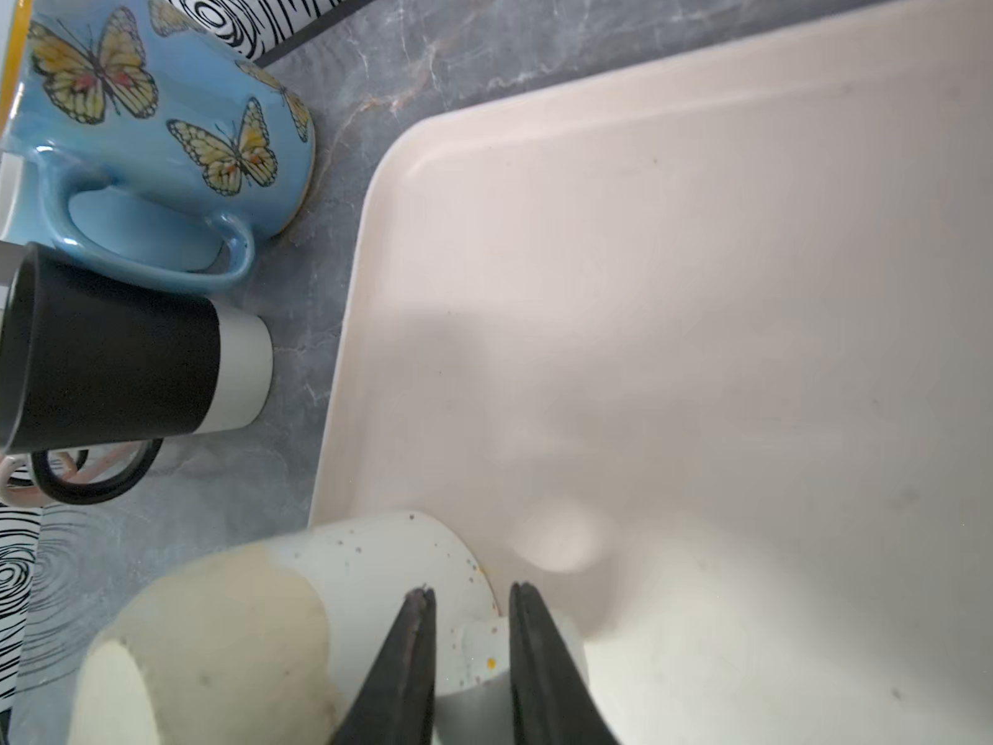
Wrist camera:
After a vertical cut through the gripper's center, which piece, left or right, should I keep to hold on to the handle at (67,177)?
left
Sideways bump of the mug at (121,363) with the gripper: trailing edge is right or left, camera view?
right
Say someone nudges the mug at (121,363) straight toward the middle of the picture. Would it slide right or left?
right
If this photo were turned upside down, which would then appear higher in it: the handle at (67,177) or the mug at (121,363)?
the mug
